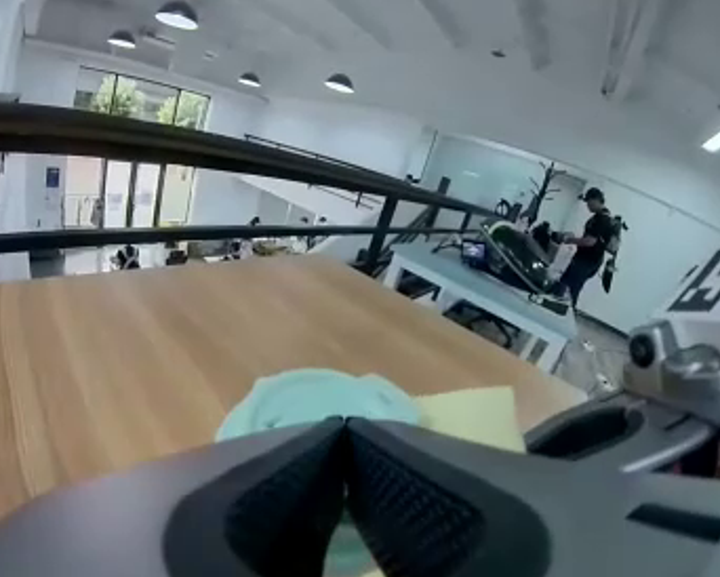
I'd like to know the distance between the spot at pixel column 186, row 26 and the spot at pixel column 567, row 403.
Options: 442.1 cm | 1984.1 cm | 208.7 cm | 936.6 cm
442.1 cm
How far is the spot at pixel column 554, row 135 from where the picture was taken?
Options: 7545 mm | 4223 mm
4223 mm
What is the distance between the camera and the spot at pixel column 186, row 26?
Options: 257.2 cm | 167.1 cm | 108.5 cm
257.2 cm
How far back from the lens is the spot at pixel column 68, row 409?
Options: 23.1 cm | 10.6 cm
23.1 cm
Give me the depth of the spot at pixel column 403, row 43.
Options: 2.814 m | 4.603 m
4.603 m
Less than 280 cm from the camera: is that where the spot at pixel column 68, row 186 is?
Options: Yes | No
No
